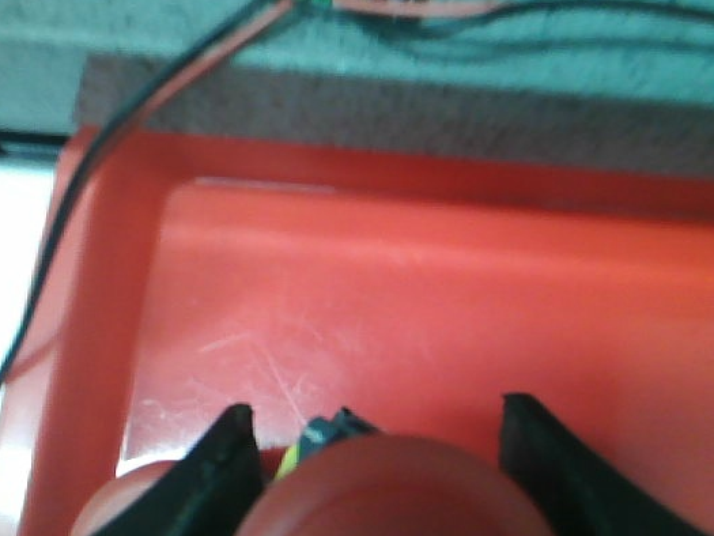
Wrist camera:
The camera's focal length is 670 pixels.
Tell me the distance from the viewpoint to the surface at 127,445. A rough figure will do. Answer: 8 in or so.
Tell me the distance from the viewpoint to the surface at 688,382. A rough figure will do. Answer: 8 in or so.
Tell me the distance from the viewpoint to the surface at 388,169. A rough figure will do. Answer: 8 in or so.
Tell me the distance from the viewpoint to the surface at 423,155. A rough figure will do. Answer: 8 in or so.
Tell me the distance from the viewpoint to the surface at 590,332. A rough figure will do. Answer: 9 in or so.
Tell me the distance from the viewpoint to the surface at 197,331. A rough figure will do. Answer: 9 in or so.
